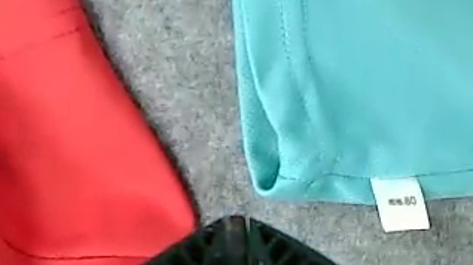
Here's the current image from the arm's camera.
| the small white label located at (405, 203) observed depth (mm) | 214 |
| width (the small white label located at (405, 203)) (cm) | 1.5 |
